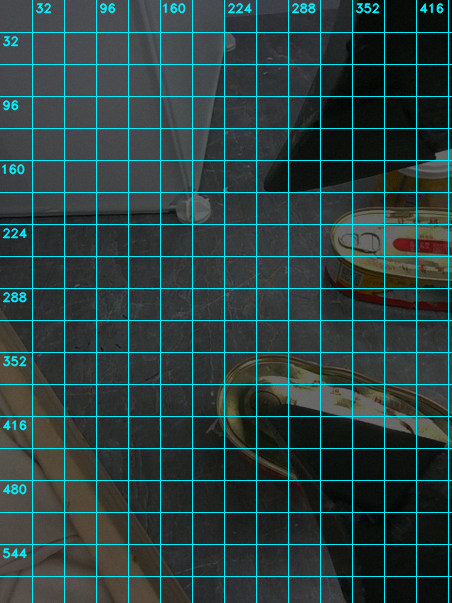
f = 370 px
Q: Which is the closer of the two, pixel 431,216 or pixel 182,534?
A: Pixel 182,534.
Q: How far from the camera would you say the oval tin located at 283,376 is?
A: About 23.2cm.
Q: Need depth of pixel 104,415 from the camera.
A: About 27.1cm.
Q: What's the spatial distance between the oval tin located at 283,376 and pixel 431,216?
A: About 18.3cm.
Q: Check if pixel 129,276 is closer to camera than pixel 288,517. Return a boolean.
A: False
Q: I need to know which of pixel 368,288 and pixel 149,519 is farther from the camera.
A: Pixel 368,288.
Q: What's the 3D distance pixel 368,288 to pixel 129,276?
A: About 21.1cm.
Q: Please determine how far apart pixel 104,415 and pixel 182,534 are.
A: About 9.9cm.
